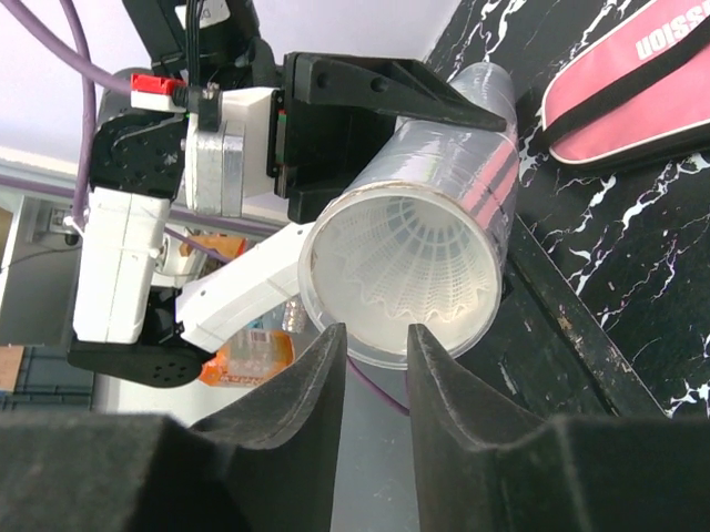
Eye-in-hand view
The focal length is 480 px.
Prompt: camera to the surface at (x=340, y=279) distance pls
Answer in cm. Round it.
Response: 17 cm.

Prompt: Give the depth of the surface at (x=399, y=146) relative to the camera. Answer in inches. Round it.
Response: 9 in.

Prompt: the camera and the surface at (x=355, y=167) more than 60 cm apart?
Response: No.

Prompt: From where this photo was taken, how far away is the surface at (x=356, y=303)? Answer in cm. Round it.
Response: 18 cm.

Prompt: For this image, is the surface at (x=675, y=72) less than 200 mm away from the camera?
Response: No.

